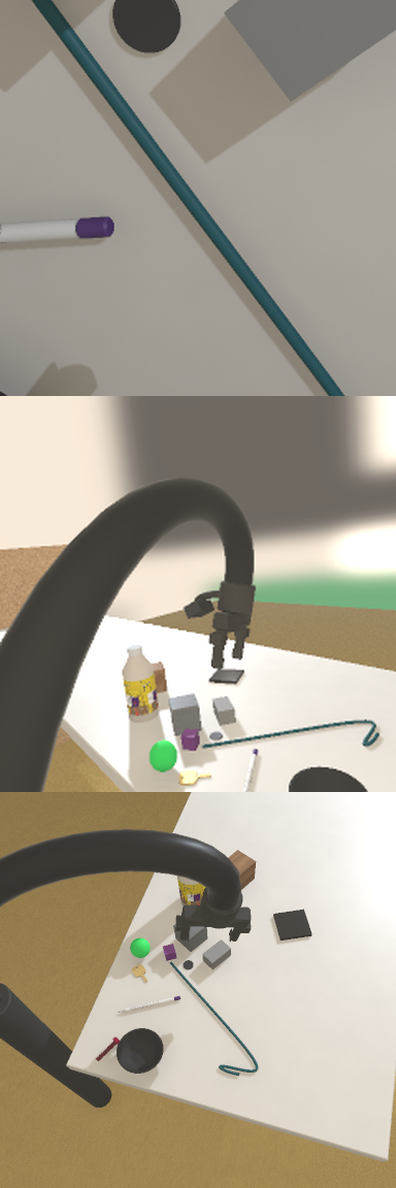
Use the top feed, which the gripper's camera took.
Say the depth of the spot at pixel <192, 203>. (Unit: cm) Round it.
23 centimetres
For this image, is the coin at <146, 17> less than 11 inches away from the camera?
yep
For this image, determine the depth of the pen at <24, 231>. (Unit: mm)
250 millimetres
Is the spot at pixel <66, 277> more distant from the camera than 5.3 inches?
yep
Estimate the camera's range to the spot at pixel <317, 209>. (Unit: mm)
221 millimetres
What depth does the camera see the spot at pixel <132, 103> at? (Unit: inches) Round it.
9 inches
